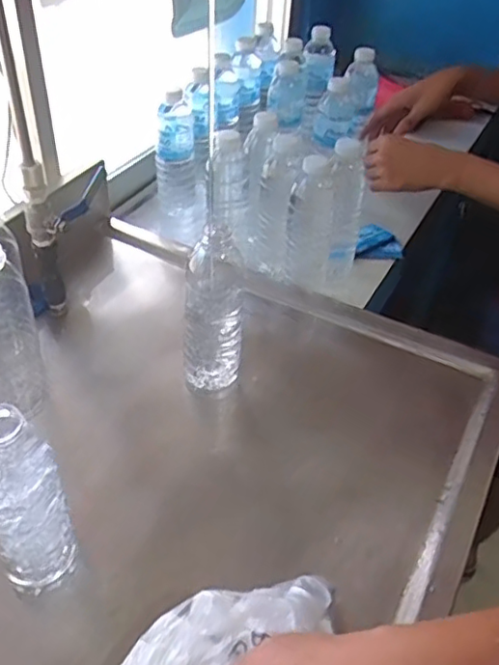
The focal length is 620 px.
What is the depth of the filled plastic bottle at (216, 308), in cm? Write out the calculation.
Edges: (213, 223), (212, 393)
Real span ≈ 17.5 cm
Span in pixels = √((213 − 212)² + (393 − 223)²) = 170 px
Depth = focal length × real span ÷ span in pixels = 620 × 17.5 ÷ 170 = 63.8 cm
